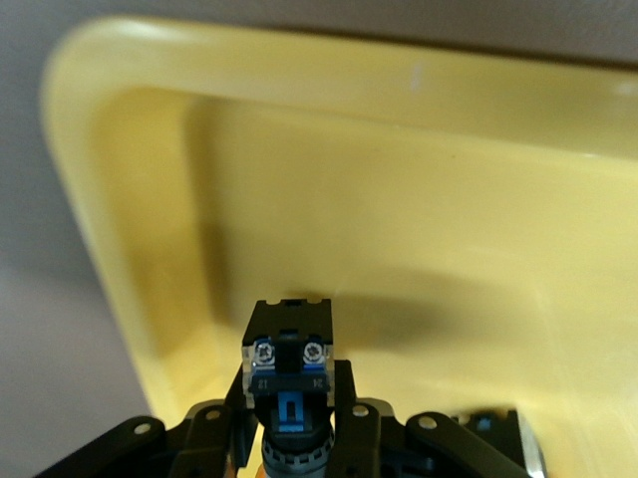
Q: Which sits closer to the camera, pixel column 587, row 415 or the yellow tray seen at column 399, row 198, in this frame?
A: the yellow tray seen at column 399, row 198
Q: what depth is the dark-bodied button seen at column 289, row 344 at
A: 12.5 cm
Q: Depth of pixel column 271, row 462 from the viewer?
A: 12.4 cm
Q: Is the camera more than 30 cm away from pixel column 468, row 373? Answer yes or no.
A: no
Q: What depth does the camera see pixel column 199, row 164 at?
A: 13.1 cm
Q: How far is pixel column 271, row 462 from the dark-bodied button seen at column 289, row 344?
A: 3.9 cm
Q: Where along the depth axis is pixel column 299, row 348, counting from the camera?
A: 12.5 cm
